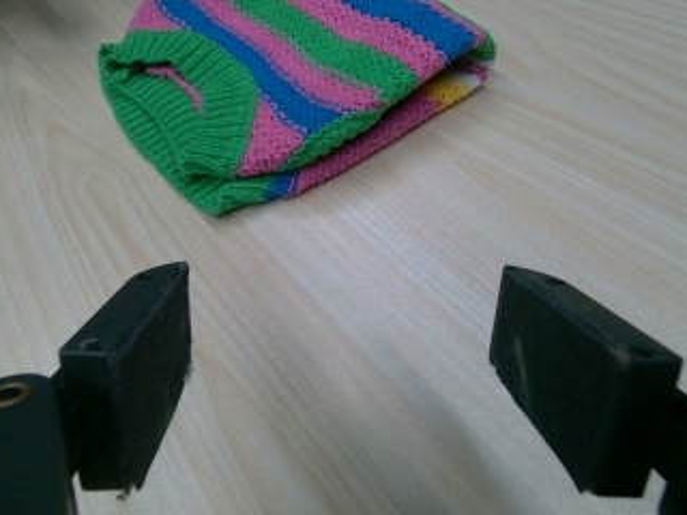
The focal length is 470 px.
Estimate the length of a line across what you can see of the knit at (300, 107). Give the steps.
Physical size: about 15.1 cm
Endpoints: (114, 107), (445, 107)
Size in the image = 445 - 114 = 331 px
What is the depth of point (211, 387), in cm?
14.0
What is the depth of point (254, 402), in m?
0.136
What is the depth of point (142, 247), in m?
0.176
